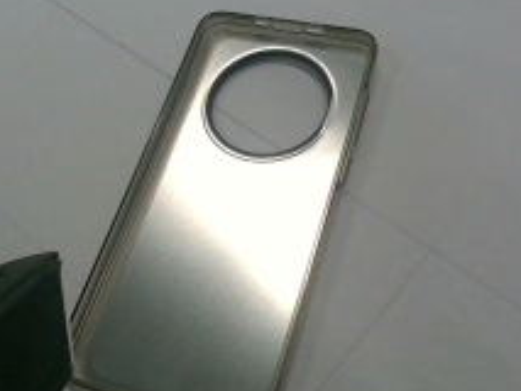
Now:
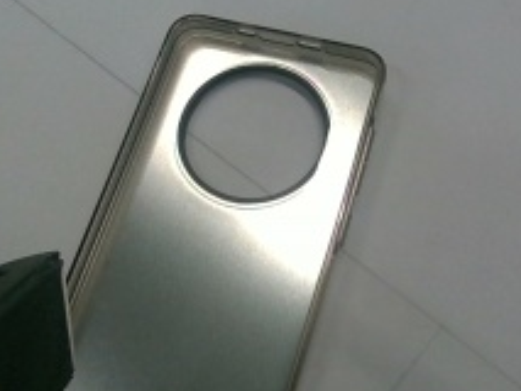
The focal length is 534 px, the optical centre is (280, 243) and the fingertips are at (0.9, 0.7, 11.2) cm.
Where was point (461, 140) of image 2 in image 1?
[443, 102]
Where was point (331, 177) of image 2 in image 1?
[333, 135]
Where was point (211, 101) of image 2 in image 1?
[233, 81]
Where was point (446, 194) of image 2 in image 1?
[431, 144]
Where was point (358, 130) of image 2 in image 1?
[354, 98]
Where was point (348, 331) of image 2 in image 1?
[352, 254]
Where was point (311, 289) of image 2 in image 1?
[317, 227]
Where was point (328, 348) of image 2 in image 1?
[335, 267]
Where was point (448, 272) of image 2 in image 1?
[436, 205]
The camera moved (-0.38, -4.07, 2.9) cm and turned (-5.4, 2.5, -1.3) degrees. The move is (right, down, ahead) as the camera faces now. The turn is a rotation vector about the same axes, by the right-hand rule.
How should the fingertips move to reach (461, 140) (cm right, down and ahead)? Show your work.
Match in image 1: (443, 102)
Lens distortion: small
Corrected for the turn = (443, 102) rotated by (5.4, -2.5, 1.3) degrees = (426, 52)
Parallax in y = 52 - 140 = -88 px
Pixels from centre = 52 - 243 = -191 px
Depth = (focal length * move down - pixels from centre * move ahead) / parallax = (534 * (-4.07) - (-191) * 2.9) / (-88) = (-2173.38 - (-553.9)) / (-88) = -1619.48 / (-88) = 18.4 cm
Right of the camera = (x - centre x) * depth / focal length = (461 - 280) * 18.4 / 534 = 6.2 cm
Down from the camera = (y - centre y) * depth / focal length = (140 - 243) * 18.4 / 534 = -3.5 cm
From the fingertips = (right, down, depth) - fingertips = (6.2, -3.5, 18.4) - (0.9, 0.7, 11.2) = (5.3, -4.2, 7.2) cm
Is that point where the fingertips would close? no
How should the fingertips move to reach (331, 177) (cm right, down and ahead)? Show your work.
Match in image 1: (333, 135)
Lens distortion: small
Corrected for the turn = (333, 135) rotated by (5.4, -2.5, 1.3) degrees = (314, 83)
Parallax in y = 83 - 177 = -94 px
Pixels from centre = 83 - 243 = -160 px
Depth = (focal length * move down - pixels from centre * move ahead) / parallax = (534 * (-4.07) - (-160) * 2.9) / (-94) = (-2173.38 - (-464)) / (-94) = -1709.38 / (-94) = 18.2 cm
Right of the camera = (x - centre x) * depth / focal length = (331 - 280) * 18.2 / 534 = 1.7 cm
Down from the camera = (y - centre y) * depth / focal length = (177 - 243) * 18.2 / 534 = -2.2 cm
From the fingertips = (right, down, depth) - fingertips = (1.7, -2.2, 18.2) - (0.9, 0.7, 11.2) = (0.8, -2.9, 7.0) cm
Is that point where the fingertips would close? no
